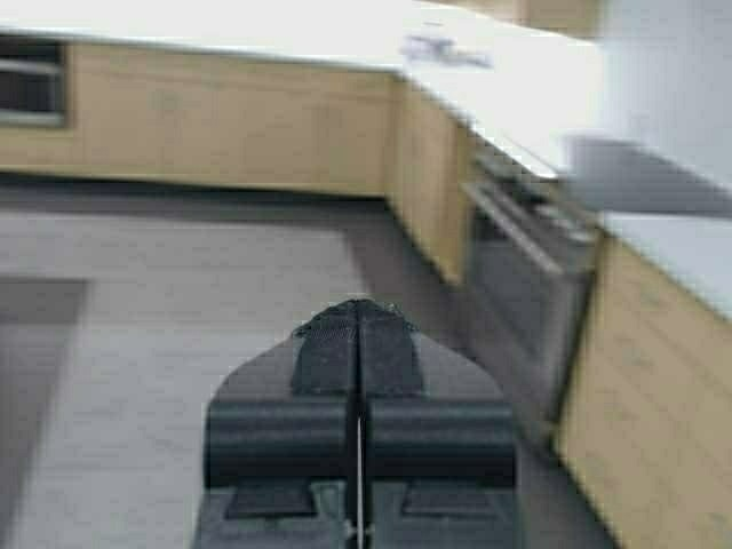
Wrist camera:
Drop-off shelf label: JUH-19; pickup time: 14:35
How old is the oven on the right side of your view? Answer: I can't tell the oven's age from this photo.
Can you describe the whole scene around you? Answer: I'm looking across a kitchen floor with light and dark grey areas. Light wood cabinets with pale countertops run along the back and down the right side, where an oven is set among them. My dark gripper is at the bottom of the view, and the room behind it is out of focus.
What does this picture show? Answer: It shows a blurry view of a kitchen with light wood cabinets, pale countertops and an oven, with a dark gripper in the foreground.
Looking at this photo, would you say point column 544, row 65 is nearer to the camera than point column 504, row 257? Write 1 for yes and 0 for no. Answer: 0
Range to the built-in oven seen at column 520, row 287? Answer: 2.24 m
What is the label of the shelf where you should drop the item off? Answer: Shelf JUH-19
